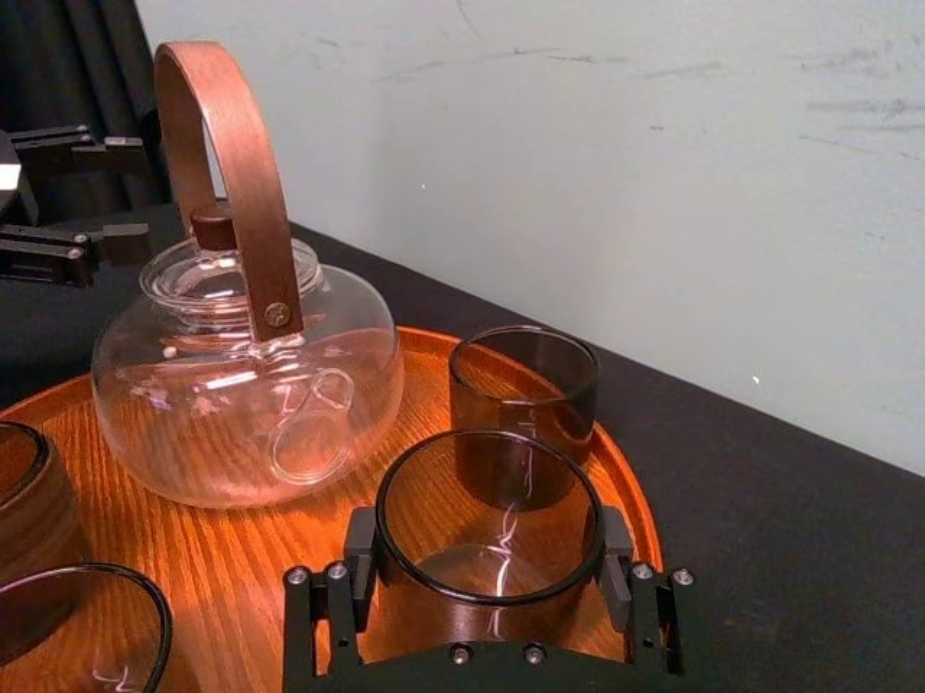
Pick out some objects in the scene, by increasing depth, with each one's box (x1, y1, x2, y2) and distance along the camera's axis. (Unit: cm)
glass teapot: [92, 42, 403, 508], 22.7 cm
round wooden tray: [0, 328, 662, 692], 22.8 cm

